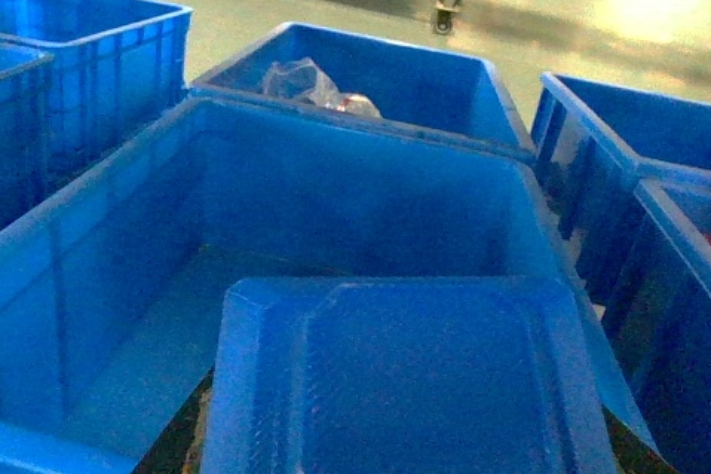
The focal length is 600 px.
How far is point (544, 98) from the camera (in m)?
0.94
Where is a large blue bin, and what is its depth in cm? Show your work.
Location: (405, 430)
Edge pixels: (207, 432), (606, 432)
Span in the image = 606 - 207 = 399 px
Real span ≈ 4.5 cm
Distance = focal length · real span / span in the image = 600 · 4.5 / 399 = 6.8 cm
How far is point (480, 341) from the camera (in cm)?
7.1
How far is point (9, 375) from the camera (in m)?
0.32
